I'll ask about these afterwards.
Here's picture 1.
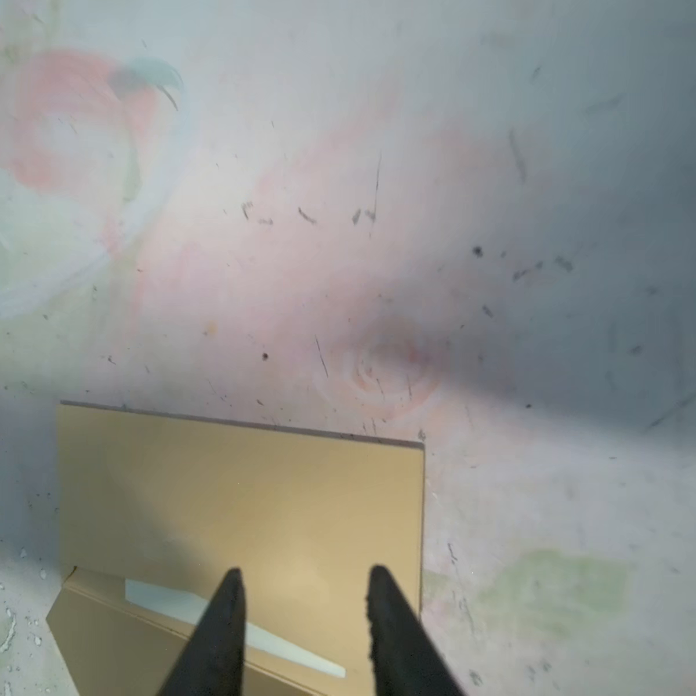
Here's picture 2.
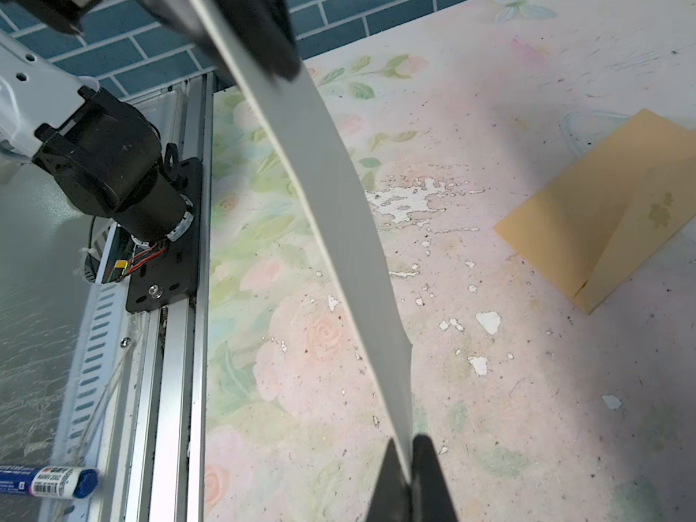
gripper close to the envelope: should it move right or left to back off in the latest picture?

Left

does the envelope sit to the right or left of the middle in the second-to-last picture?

Left

